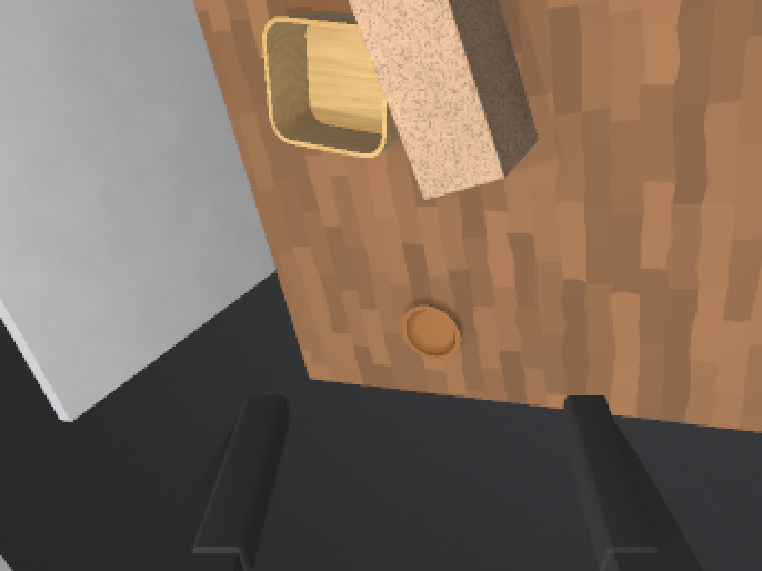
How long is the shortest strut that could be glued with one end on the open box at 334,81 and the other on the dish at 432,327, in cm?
14.9 centimetres
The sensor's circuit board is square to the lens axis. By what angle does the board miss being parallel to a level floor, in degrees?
39 deg
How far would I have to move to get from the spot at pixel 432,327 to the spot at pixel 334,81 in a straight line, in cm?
23.3 centimetres
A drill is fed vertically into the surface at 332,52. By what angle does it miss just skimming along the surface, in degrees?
90 deg
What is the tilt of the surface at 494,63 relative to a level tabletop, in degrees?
90 deg
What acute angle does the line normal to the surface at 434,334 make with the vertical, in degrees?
2 deg
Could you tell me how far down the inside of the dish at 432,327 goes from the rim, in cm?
0.8 centimetres
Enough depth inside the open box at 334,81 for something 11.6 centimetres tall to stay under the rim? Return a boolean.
False
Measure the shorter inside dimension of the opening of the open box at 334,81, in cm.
8.2 centimetres
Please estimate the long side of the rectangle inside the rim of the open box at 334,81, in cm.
9.3 centimetres
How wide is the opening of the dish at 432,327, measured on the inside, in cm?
5.1 centimetres
